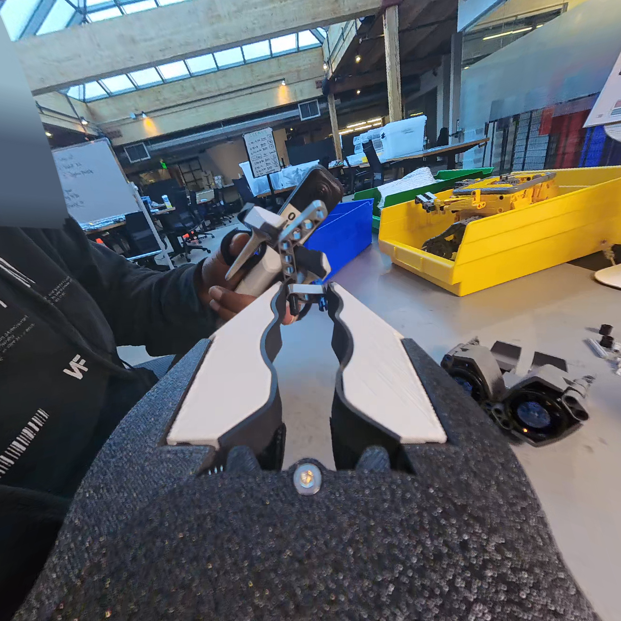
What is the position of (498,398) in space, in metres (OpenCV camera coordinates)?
(0.137, 0.064, 0.189)

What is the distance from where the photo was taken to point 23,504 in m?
0.142

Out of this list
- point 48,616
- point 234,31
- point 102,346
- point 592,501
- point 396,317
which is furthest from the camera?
point 234,31

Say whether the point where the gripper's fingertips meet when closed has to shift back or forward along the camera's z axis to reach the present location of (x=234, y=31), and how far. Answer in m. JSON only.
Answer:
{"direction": "forward", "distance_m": 3.576}

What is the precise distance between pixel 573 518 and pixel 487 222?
0.894ft

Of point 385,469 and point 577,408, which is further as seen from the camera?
point 577,408

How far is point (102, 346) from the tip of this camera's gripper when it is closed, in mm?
230

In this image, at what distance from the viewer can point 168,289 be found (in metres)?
0.309

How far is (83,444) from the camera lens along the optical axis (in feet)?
0.646

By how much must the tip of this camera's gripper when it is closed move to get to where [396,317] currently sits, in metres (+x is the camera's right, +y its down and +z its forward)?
(0.114, 0.023, 0.195)

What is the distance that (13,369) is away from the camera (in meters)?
0.169

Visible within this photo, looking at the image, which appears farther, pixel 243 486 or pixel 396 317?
pixel 396 317

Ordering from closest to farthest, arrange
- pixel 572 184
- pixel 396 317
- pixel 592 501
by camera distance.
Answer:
pixel 592 501 < pixel 396 317 < pixel 572 184

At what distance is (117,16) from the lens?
11.515 feet

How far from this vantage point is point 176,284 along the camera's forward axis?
1.011 ft

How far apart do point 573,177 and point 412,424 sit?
0.579m

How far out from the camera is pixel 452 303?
13.63 inches

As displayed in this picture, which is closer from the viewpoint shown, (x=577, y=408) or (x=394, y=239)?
(x=577, y=408)

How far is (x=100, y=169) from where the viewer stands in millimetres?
2352

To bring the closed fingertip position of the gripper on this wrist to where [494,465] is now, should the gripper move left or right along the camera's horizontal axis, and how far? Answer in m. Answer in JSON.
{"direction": "right", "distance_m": 0.041}

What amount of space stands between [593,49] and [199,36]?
501.5cm

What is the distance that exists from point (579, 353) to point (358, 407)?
27.9cm

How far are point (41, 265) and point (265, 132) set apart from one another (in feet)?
7.543

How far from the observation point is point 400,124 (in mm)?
3639

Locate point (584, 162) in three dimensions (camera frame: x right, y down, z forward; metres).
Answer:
(3.743, -2.021, 3.558)

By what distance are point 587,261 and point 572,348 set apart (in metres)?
0.212

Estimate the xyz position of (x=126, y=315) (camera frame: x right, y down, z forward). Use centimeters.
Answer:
(-22.9, 0.7, 32.4)
